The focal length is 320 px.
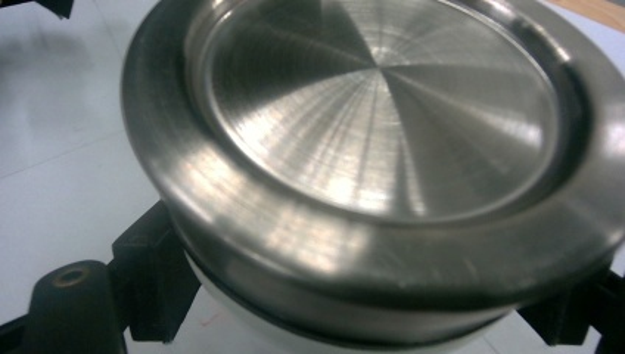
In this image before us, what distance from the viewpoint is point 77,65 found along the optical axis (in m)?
0.279

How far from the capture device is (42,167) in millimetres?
214

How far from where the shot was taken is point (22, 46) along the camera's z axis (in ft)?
0.970

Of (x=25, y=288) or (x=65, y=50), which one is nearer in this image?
(x=25, y=288)

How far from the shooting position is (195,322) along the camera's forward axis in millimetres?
154

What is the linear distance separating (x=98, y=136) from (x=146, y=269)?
207 mm

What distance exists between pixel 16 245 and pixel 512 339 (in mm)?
264

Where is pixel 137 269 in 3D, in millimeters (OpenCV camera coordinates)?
(-37, 20, 68)

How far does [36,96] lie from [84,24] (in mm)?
107

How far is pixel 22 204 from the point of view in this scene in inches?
7.76

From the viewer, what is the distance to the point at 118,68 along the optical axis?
0.908 feet

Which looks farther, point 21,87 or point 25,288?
point 21,87

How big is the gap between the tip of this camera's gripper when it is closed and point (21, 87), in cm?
30.1

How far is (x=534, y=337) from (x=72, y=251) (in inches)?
9.47

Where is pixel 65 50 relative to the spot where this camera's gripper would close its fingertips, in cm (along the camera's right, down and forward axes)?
(-23.6, -12.2, 18.1)

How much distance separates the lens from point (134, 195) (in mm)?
199

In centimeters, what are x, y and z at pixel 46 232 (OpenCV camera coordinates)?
(-15.5, 3.2, 18.5)

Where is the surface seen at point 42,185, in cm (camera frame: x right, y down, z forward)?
(-17.4, 0.5, 20.5)

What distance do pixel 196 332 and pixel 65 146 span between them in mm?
169

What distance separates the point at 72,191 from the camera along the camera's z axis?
0.663 ft

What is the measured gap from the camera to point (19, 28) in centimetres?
31.3

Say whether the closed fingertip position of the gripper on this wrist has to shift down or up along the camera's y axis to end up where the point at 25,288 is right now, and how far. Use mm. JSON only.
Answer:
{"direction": "down", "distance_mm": 52}

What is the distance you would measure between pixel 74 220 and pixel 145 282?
0.161 metres
